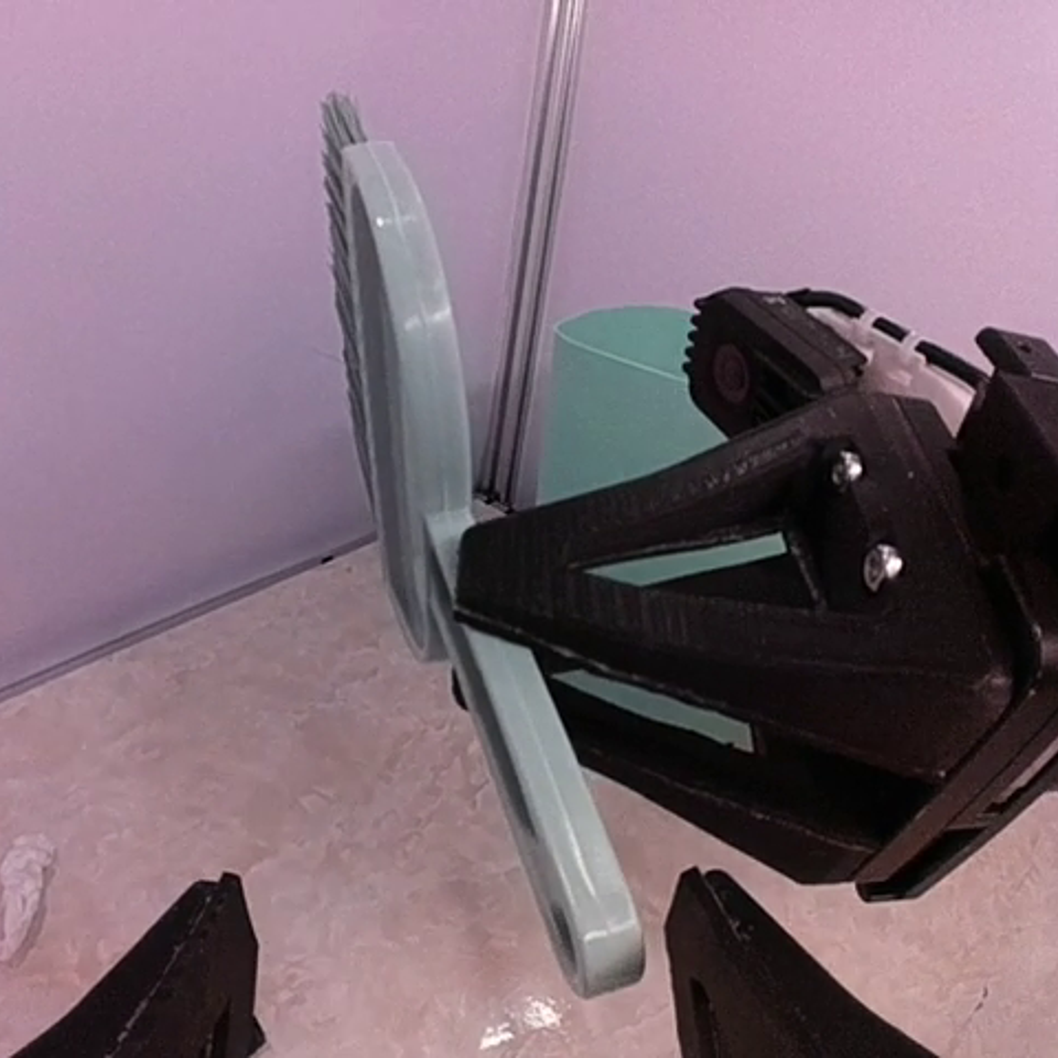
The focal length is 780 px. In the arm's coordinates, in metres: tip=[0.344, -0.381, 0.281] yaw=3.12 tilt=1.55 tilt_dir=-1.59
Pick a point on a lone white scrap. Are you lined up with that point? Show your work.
Lone white scrap: pixel (23, 893)
Spot straight below the gripper: below the picture
Gap right in the picture ≈ -0.204 m
Gap up in the picture ≈ 0.158 m
Picture right, in the arm's axes = (cos(yaw), sin(yaw)) = (cos(3.12), sin(3.12)) = (-1.000, 0.022)
Picture up, in the arm's axes = (-sin(yaw), cos(yaw)) = (-0.022, -1.000)
Move = gap right × picture right + gap up × picture up = -0.204 × (-1.000, 0.022) + 0.158 × (-0.022, -1.000) = (0.201, -0.162) m
New position = tip + move = (0.344, -0.381) + (0.201, -0.162) = (0.545, -0.543) m
Distance to move = √(0.201² + (-0.162)²) = 0.258 m
Lined up (within 0.02 m)? 0.258 ≥ 0.02, so no
